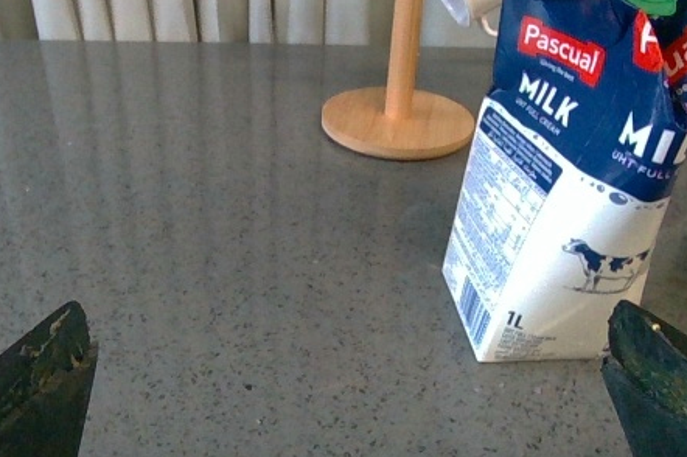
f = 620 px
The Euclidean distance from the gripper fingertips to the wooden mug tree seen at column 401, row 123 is 42.7 cm.
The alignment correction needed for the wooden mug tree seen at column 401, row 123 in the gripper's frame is 9.0 cm right and 14.7 cm down.
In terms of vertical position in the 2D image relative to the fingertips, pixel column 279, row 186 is further up.
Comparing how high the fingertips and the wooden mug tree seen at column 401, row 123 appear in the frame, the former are lower.
